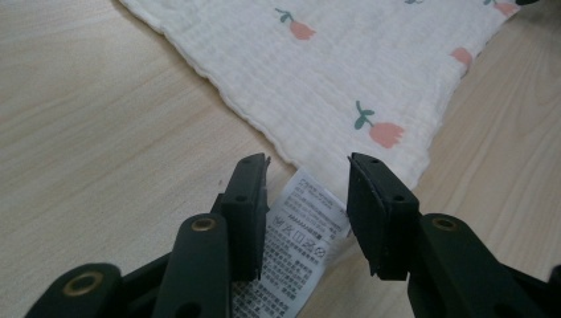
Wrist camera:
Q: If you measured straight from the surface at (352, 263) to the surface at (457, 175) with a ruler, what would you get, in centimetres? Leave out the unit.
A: 7.8
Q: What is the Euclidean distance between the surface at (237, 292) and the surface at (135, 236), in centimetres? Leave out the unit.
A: 4.2
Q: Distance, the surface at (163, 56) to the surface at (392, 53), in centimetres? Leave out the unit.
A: 13.4
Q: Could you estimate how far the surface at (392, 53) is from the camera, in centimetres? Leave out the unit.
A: 17.9
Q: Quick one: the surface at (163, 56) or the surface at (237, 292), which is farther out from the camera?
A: surface at (163, 56)
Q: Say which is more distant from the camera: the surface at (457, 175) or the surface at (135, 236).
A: surface at (457, 175)
